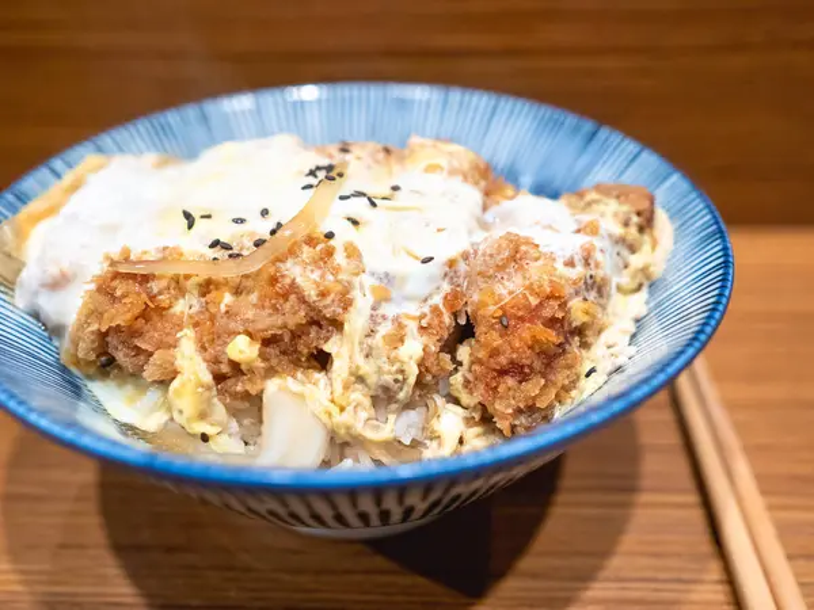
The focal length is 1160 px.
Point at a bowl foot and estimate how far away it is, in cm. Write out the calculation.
Pixel: (362, 530)
Endpoints: (285, 527), (440, 515)
Span in pixels = √((440 − 285)² + (527 − 515)²) = 155 px
True span ≈ 3.7 cm
Distance from the camera = focal length × true span ÷ span in pixels = 1160 × 3.7 ÷ 155 = 27.7 cm
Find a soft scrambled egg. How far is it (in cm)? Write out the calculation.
Pixel: (194, 391)
Endpoints: (181, 332), (205, 433)
Span in pixels = √((205 − 181)² + (433 − 332)²) = 104 px
True span ≈ 2.3 cm
Distance from the camera = focal length × true span ÷ span in pixels = 1160 × 2.3 ÷ 104 = 25.7 cm
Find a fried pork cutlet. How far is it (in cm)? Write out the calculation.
Pixel: (543, 309)
Endpoints: (483, 404), (622, 187)
Span in pixels = √((622 − 483)² + (404 − 187)²) = 258 px
True span ≈ 5.9 cm
Distance from the camera = focal length × true span ÷ span in pixels = 1160 × 5.9 ÷ 258 = 26.5 cm
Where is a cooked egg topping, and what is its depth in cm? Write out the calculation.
Pixel: (385, 293)
Endpoints: (27, 266), (641, 309)
Span in pixels = √((641 − 27)² + (309 − 266)²) = 616 px
True span ≈ 14.7 cm
Distance from the camera = focal length × true span ÷ span in pixels = 1160 × 14.7 ÷ 616 = 27.7 cm
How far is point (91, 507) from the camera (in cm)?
30.0
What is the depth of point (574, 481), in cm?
30.5
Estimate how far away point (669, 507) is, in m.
0.30
